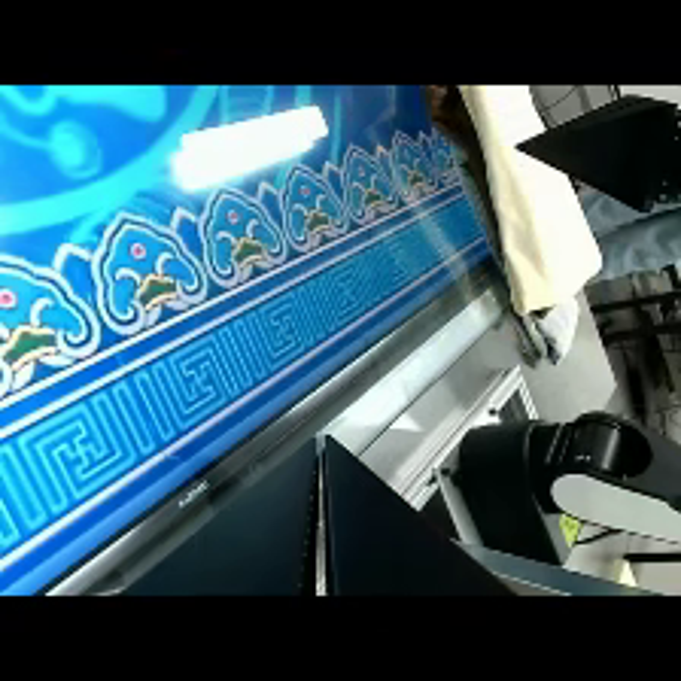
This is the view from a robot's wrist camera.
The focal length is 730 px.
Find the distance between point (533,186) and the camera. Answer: Roughly 87.9cm.
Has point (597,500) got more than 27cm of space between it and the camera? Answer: yes
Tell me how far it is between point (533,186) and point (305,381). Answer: Just about 45.2cm.
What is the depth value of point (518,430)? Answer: Somewhere near 68.3cm.
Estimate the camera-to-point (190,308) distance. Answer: The camera is 50.8cm from point (190,308).
